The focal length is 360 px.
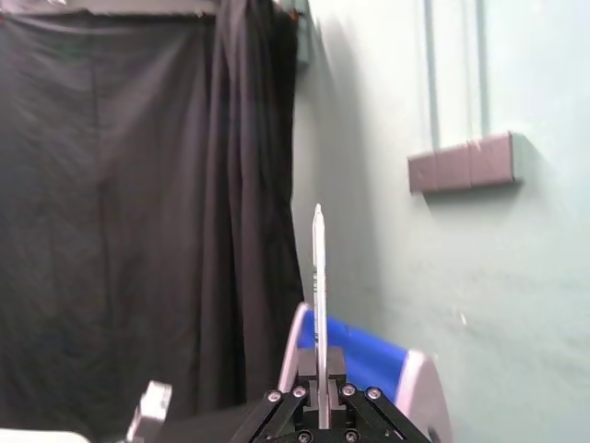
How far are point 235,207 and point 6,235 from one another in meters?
0.787

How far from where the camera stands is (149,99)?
1251 millimetres

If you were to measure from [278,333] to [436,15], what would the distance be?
0.907m

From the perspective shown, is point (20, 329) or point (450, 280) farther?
point (20, 329)

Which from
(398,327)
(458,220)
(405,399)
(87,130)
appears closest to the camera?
(405,399)

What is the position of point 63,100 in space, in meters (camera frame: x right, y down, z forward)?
(-0.798, -0.431, 1.218)

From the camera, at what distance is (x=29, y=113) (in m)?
1.204

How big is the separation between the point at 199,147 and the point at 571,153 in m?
1.035

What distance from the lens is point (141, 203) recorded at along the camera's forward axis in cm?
124.8

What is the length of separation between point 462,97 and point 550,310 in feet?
1.479

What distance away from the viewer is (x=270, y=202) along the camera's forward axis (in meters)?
1.126

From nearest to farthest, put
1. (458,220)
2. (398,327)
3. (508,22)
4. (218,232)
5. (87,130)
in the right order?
(508,22) → (458,220) → (398,327) → (218,232) → (87,130)

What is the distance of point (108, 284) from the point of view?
122.9 centimetres

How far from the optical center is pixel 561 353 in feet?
2.005

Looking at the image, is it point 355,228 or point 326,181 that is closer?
point 355,228

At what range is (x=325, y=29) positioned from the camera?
1.238 meters

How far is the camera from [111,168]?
1235mm

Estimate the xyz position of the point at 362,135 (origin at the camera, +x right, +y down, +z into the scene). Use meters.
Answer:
(0.191, -0.275, 1.084)

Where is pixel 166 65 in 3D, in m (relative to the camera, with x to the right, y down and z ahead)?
(-0.462, -0.564, 1.260)

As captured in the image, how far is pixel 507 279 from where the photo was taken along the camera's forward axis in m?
0.694

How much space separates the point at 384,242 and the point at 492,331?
14.44 inches

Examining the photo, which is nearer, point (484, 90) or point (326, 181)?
point (484, 90)

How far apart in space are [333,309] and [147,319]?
0.646 meters
